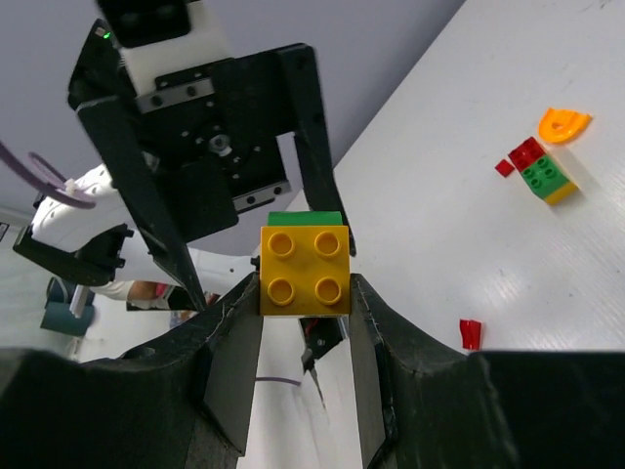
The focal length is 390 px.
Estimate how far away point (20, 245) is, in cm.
43.7
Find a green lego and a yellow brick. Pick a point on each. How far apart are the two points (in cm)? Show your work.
Green lego: at (543, 176), depth ≈ 39.1 cm
Yellow brick: at (305, 259), depth ≈ 13.3 cm
Gap across the image ≈ 24.4 cm
Depth gap = 39.1 − 13.3 = 25.8 cm
Straight-line distance = √(gap across the image² + depth gap²) = √(24.4² + 25.8²) = 35.5 cm
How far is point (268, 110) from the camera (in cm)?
23.5
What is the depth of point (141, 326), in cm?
227.4
